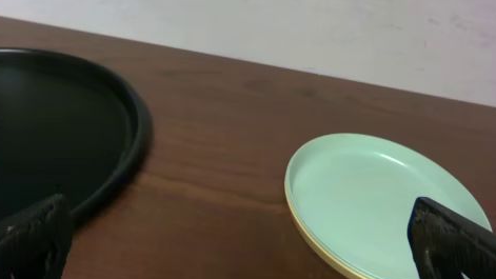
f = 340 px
<question>Relative to where the hand is now, is the top plate at [359, 177] left or right?</question>
<answer>right</answer>
<question>Measured only along the gripper's pointing direction, how far away from the fingertips is the round tray at [26, 120]?</question>
<answer>26.4cm</answer>
<question>how far in front of the tool tip is the top plate at [359, 177], along the approach</question>
<answer>23.5cm</answer>
<question>Does the end effector have to travel left to line up with the round tray at [26, 120]?</question>
<answer>yep</answer>
